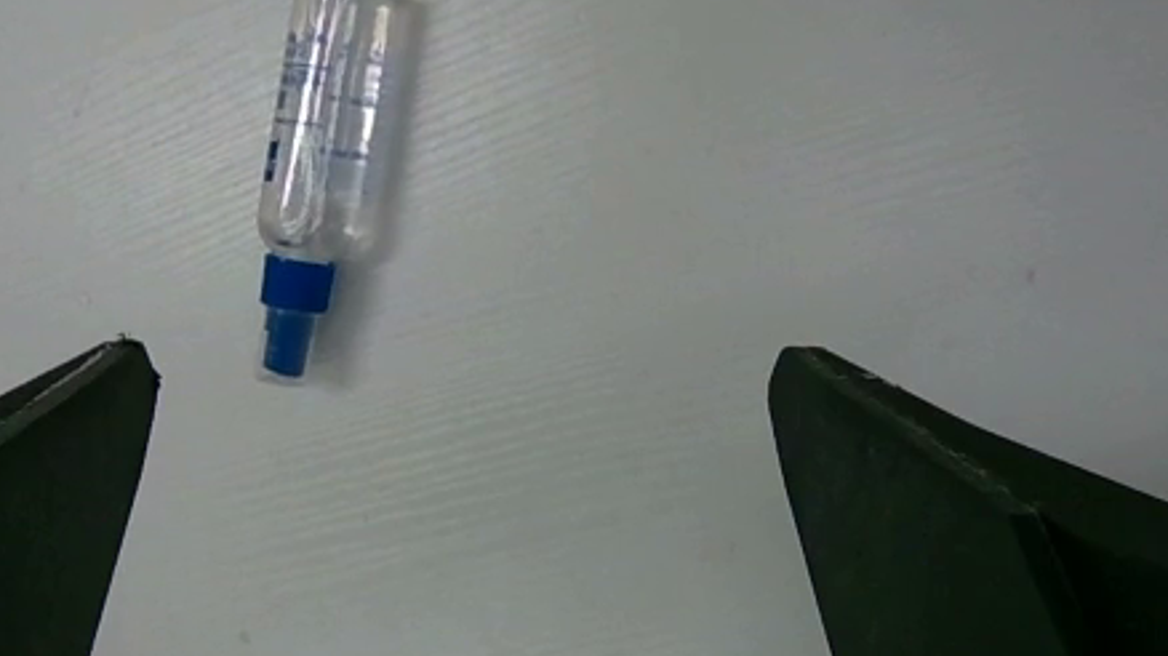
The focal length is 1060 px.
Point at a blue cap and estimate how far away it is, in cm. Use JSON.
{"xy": [297, 286], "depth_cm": 32.9}
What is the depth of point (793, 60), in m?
0.31
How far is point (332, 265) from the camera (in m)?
0.34
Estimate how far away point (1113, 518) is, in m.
0.08
